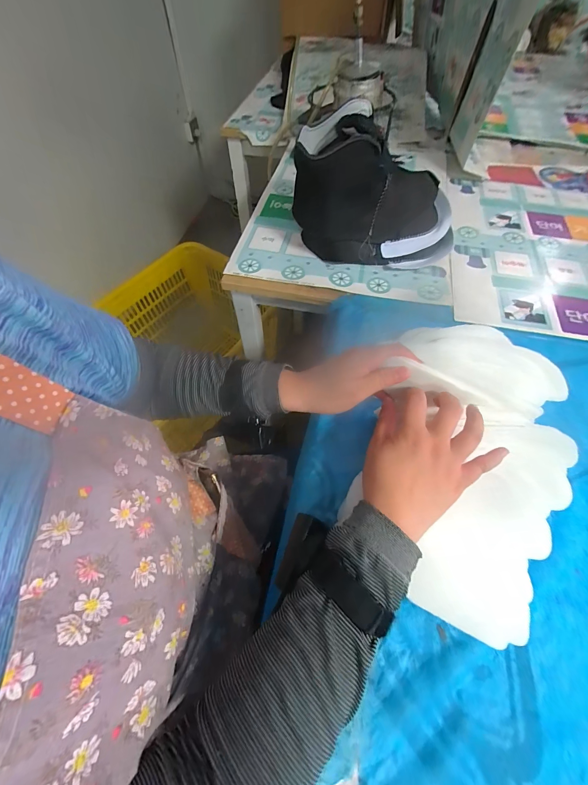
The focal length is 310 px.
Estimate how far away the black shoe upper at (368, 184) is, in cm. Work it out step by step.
Opposite edges: (364, 98), (364, 265)
Actual span ~ 27.2 cm
Apparent span = 265 - 98 = 167 px
Depth = focal length * actual span / apparent span = 310 * 27.2 / 167 = 50.5 cm
